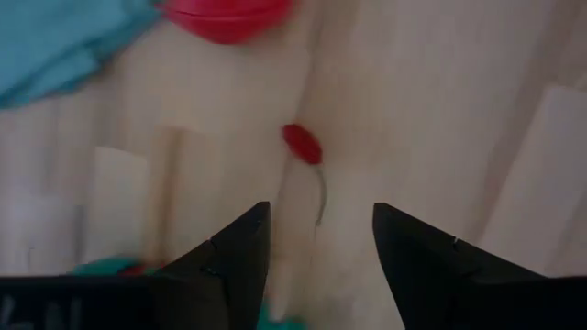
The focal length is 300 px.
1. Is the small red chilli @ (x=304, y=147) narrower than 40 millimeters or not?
yes
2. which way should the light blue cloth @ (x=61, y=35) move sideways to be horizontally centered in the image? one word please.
right
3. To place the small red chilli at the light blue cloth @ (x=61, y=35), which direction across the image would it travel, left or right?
left
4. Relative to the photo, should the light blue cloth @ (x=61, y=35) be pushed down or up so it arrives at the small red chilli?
down
